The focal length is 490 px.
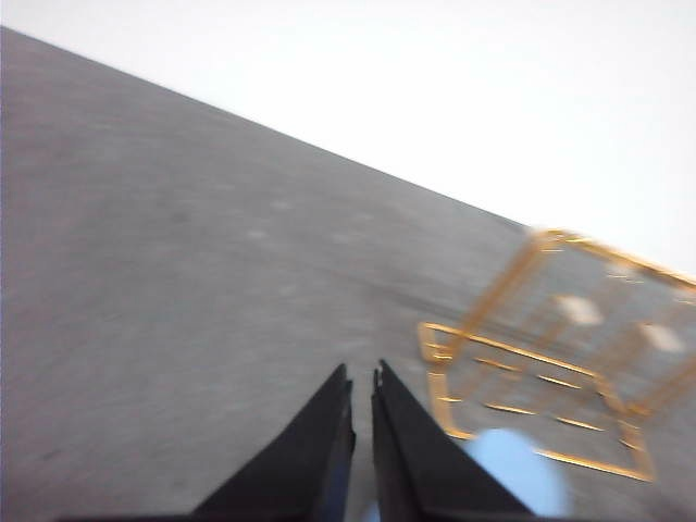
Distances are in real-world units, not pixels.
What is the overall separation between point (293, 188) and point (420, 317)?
0.231 meters

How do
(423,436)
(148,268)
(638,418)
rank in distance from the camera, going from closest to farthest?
(423,436) < (148,268) < (638,418)

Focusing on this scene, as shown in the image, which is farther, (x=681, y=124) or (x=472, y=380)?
(x=681, y=124)

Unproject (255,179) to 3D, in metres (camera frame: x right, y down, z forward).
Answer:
(-0.128, -0.096, 0.592)

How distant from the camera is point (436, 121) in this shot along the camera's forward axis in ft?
2.381

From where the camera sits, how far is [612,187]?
79.1 centimetres

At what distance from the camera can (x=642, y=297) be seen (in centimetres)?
80.6

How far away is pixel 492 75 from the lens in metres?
0.690

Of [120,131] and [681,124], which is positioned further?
[681,124]

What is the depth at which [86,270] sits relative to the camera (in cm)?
38.2

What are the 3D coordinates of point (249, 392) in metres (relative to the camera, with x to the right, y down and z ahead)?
(-0.081, 0.095, 0.358)

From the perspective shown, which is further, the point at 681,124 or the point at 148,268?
the point at 681,124

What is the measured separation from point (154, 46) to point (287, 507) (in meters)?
0.717

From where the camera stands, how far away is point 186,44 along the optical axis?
655mm

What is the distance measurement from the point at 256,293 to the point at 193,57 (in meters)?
0.398

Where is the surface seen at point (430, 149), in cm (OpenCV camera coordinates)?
(10.3, -16.9, 75.1)

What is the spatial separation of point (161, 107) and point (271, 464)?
2.127 feet

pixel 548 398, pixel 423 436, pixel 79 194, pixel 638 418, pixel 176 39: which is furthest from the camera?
pixel 176 39

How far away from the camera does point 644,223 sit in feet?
2.717

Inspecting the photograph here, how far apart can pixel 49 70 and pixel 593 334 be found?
2.446 ft

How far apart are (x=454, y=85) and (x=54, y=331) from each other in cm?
57.4

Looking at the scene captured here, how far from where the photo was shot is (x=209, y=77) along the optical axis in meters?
0.681

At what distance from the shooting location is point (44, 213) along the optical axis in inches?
16.12
